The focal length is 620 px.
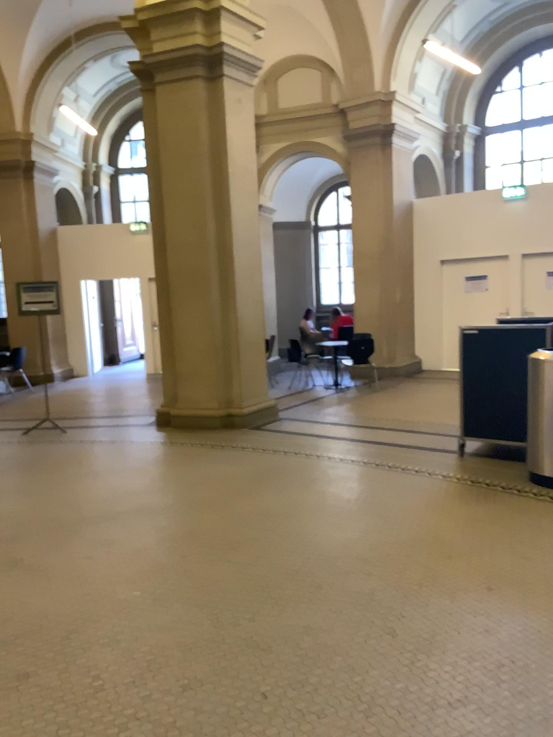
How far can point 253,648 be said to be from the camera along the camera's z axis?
2.72 metres

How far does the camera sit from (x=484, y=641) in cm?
270

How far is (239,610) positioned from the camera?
3.04 meters

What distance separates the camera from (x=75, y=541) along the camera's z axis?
3.97 meters

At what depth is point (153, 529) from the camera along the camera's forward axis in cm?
411

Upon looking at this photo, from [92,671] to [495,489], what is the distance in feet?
10.3

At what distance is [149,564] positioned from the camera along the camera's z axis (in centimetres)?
360

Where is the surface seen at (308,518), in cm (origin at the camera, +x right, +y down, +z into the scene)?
(22, 108, 422)

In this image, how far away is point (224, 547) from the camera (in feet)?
12.5

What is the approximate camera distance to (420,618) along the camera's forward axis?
2.90m

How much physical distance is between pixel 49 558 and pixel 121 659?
127 centimetres

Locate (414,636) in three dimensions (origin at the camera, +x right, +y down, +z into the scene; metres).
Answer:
(0.62, 1.23, 2.76)

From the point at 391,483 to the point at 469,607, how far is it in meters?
1.88

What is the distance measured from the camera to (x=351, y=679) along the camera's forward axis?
248cm

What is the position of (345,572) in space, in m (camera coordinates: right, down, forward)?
(0.38, 1.16, 3.38)
